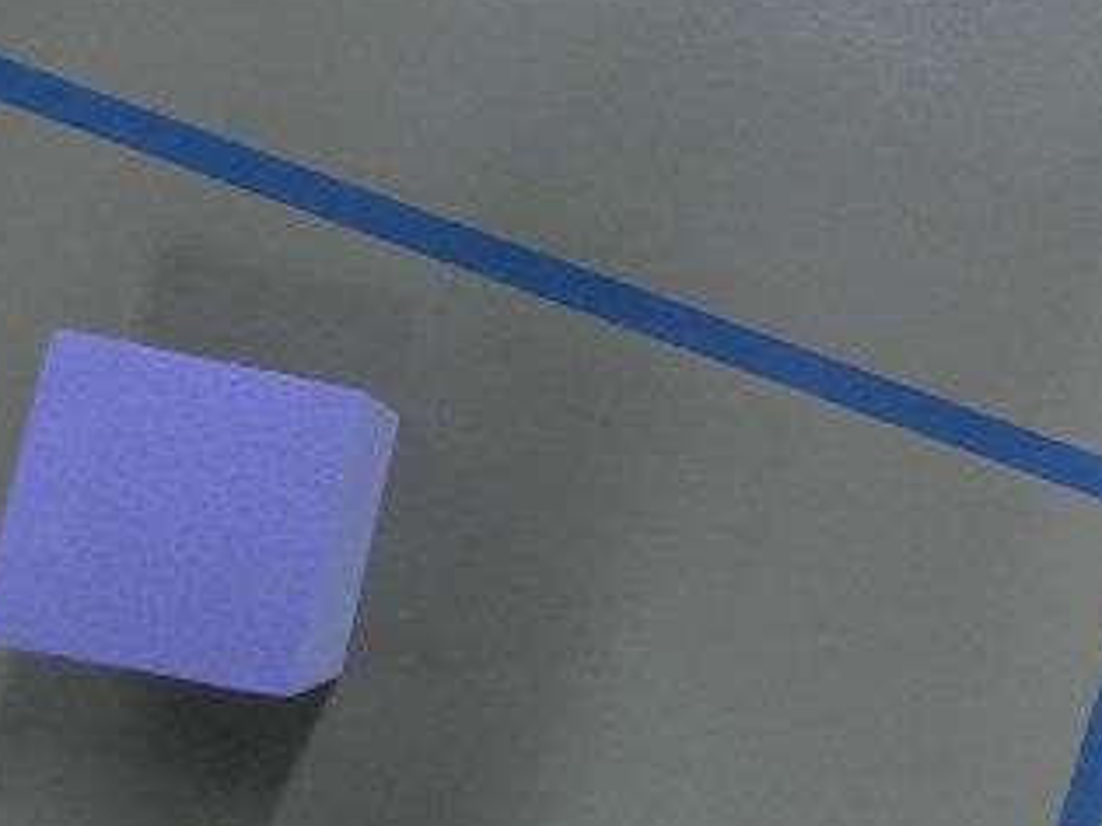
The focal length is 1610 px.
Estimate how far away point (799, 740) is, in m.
0.379
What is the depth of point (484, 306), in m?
0.383
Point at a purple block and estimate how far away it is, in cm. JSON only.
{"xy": [187, 523], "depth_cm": 31.1}
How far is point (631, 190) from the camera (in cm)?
39.1
